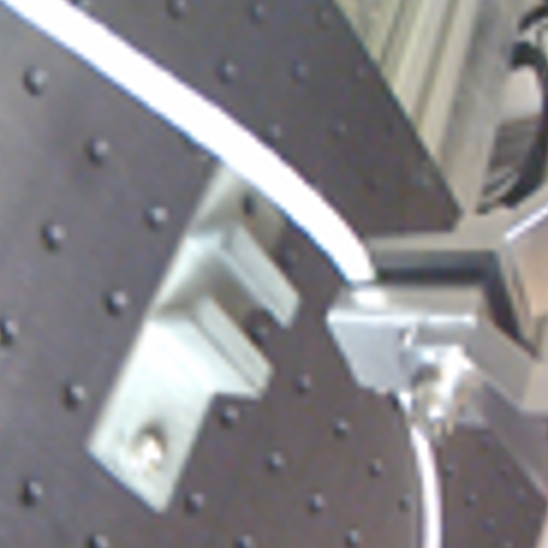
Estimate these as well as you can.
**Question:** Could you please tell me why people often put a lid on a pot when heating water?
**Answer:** A lid traps heat and steam, so the water boils sooner.

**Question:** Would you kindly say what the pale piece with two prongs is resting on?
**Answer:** The dark surface with holes

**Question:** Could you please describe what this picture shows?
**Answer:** A white cable runs into a silver metal block above a dark board dotted with holes, where a pale metal piece with two raised prongs is mounted.

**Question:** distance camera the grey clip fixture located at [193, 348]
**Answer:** 18.1 cm

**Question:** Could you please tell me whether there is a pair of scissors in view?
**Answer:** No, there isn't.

